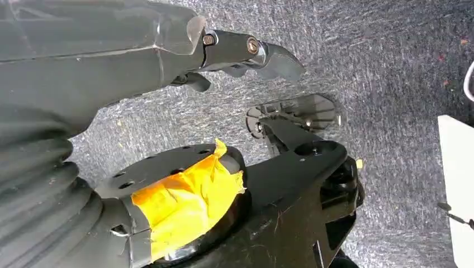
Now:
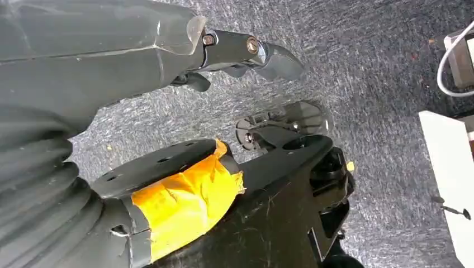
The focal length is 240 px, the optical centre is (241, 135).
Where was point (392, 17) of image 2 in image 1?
[425, 11]
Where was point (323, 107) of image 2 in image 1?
[338, 102]
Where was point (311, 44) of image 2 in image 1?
[333, 35]
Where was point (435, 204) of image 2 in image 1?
[441, 209]
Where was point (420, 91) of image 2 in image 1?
[442, 94]
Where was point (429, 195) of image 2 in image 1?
[436, 200]
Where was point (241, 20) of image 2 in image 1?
[261, 3]
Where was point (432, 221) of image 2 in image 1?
[435, 225]
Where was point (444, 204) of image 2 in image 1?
[450, 211]
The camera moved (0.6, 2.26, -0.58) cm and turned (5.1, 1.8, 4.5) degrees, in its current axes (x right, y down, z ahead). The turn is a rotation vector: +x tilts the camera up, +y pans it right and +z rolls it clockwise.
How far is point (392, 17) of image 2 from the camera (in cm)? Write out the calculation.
Match in image 1: (425, 11)
Lens distortion: small
Corrected for the turn = (425, 11) rotated by (-5.1, -1.8, -4.5) degrees = (397, 27)
Shift in y = 27 - 17 = 10 px
Pixels from centre = 27 - 135 = -108 px
Depth = (focal length * move down - pixels from centre * move ahead) / shift = (240 * 2.26 - (-108) * (-0.58)) / 10 = (542.4 - 62.64) / 10 = 479.76 / 10 = 48.0 cm
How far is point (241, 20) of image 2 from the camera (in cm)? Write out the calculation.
Match in image 1: (261, 3)
Lens distortion: small
Corrected for the turn = (261, 3) rotated by (-5.1, -1.8, -4.5) degrees = (244, 29)
Shift in y = 29 - 20 = 9 px, too small to triangulate
Estimated depth ≈ 56.8 cm
